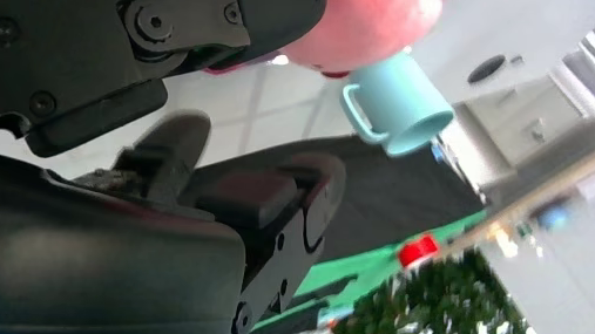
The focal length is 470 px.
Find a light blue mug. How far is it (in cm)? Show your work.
Location: (397, 109)
Edges: (358, 133), (427, 78)
Apparent span = sqrt((427 - 358)^2 + (133 - 78)^2) = 88 px
Real span: about 8.7 cm
Distance from the camera = focal length * real span / apparent span = 470 * 8.7 / 88 = 46.5 cm
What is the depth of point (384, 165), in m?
1.03
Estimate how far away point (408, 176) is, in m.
1.04
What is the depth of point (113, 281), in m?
0.06
